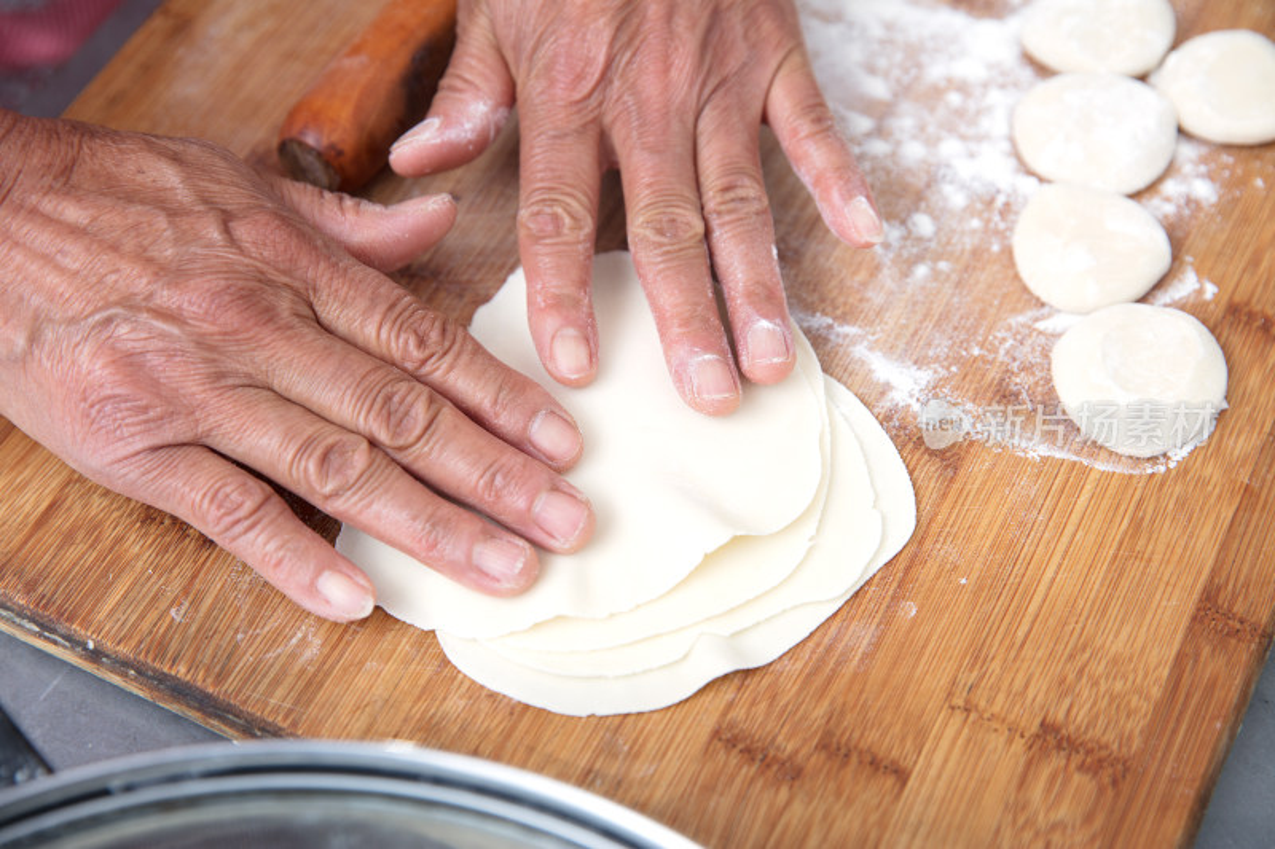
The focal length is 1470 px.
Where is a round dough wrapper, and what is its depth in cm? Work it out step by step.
Position in the image: (628, 472)
Opposite edges: (389, 610), (815, 367)
Size in pixels = sqrt((815 - 389)^2 + (610 - 367)^2) = 490 px
True size: about 12.0 cm
Distance from the camera = focal length * true size / size in pixels = 1470 * 12.0 / 490 = 36.0 cm
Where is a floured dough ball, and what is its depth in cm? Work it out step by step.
Position in the image: (1140, 378)
Opposite edges: (1054, 359), (1224, 397)
Size in pixels = sqrt((1224 - 1054)^2 + (397 - 359)^2) = 174 px
True size: about 4.5 cm
Distance from the camera = focal length * true size / size in pixels = 1470 * 4.5 / 174 = 38.0 cm
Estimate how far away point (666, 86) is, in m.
0.400
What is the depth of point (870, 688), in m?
0.342
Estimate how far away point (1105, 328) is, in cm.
38.7
